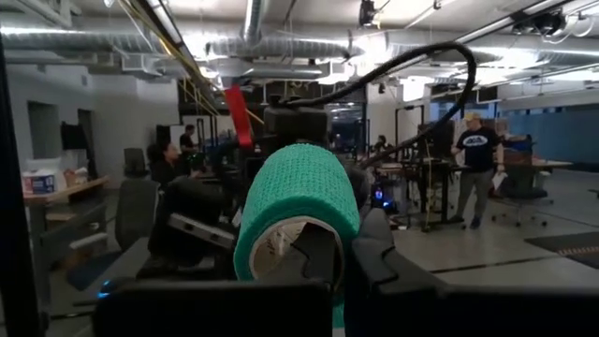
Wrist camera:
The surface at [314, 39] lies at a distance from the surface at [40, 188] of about 3.61 meters.
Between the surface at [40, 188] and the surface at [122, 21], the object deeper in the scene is the surface at [122, 21].
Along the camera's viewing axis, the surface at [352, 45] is 4.44 meters out.
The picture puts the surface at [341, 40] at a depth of 4.40 meters.
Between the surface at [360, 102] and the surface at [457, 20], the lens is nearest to the surface at [457, 20].
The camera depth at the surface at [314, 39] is 4.33 meters.
